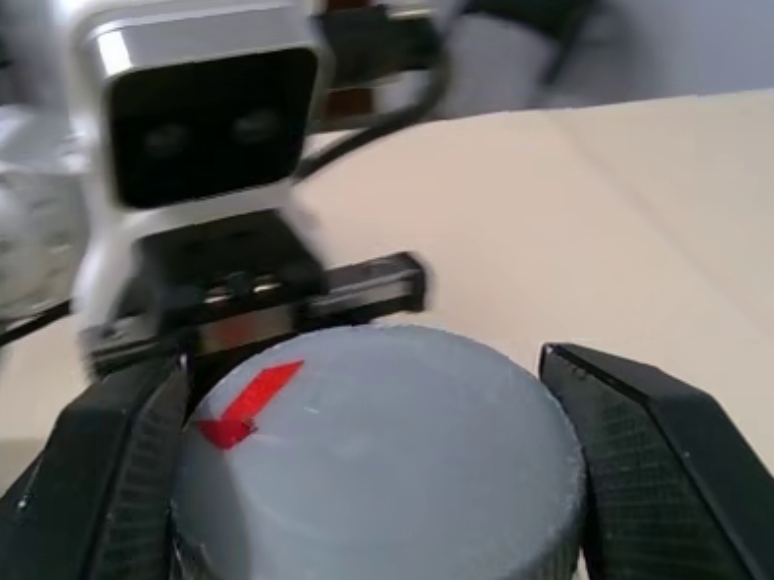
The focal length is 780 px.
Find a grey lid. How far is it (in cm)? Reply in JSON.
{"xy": [387, 533], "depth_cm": 7.7}
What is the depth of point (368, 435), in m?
0.087
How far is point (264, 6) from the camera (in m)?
0.136
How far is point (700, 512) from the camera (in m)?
0.064
